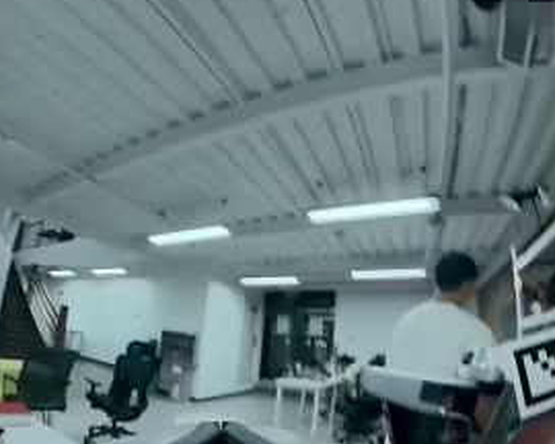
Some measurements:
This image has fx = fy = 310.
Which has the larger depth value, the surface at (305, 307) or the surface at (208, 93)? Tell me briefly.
The surface at (305, 307) sits farther back.
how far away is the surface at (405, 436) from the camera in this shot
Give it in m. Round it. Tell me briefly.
It's roughly 0.3 m from the lens.
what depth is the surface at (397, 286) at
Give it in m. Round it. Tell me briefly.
Approximately 6.4 m.
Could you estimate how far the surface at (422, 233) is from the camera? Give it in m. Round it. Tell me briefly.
The camera is 4.6 m from the surface at (422, 233).
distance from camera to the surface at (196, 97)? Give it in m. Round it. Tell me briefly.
2.2 m or so.
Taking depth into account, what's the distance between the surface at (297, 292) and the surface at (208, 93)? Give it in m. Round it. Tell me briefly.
Roughly 5.2 m in a straight line.
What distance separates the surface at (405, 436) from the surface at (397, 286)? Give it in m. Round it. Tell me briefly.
That's roughly 6.7 m.
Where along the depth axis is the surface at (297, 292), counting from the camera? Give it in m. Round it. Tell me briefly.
Somewhere near 6.7 m.
